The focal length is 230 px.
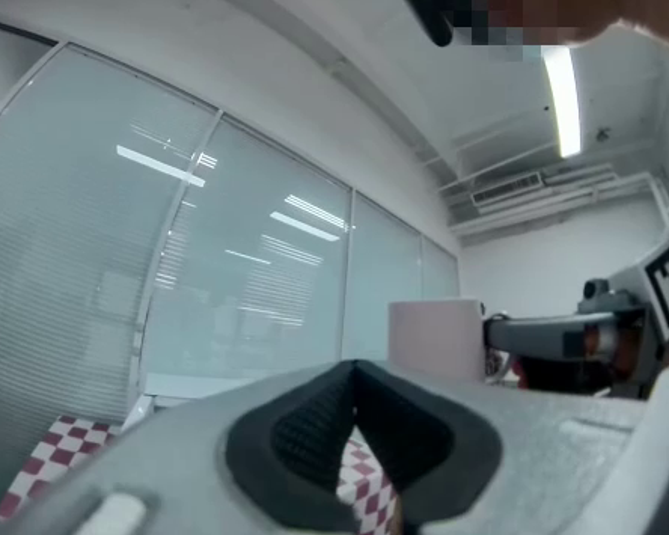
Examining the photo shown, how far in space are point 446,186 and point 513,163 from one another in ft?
3.50

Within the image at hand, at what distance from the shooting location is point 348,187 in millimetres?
1975

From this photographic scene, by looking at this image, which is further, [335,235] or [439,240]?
[439,240]

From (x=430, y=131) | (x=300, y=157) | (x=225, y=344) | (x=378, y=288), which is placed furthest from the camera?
(x=430, y=131)

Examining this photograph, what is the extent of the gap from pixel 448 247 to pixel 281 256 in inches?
111.11

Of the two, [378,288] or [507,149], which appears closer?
[378,288]

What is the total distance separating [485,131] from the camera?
7.643 ft

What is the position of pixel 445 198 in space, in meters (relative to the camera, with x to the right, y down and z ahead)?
(1.927, -1.193, 3.597)

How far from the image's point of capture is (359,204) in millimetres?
2026

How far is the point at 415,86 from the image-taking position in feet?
6.51

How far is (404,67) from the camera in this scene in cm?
180.0

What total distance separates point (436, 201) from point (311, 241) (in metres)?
2.58

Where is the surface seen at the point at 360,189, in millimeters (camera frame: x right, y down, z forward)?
(250, -743, 2065)

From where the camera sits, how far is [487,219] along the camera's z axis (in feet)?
10.06

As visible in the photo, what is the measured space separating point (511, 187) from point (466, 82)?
5.184ft

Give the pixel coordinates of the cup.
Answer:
(437,339)

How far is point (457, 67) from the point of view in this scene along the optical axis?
167.7cm

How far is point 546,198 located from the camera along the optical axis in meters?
2.34
